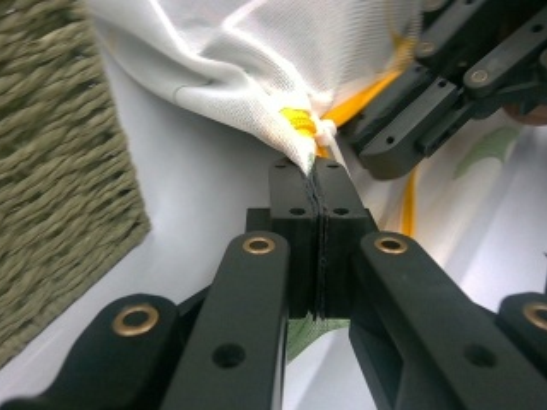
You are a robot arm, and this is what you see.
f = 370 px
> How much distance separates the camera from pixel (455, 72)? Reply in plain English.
Pixel (455, 72) appears at a camera distance of 151 millimeters.
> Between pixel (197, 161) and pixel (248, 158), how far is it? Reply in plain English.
In the real scene, pixel (248, 158) and pixel (197, 161) are separated by 30 millimeters, point to point.
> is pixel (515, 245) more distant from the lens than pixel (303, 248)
yep
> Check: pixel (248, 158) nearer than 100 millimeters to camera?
nope
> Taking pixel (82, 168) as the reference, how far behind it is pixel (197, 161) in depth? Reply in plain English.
In this image, pixel (197, 161) is behind pixel (82, 168) by roughly 84 millimeters.
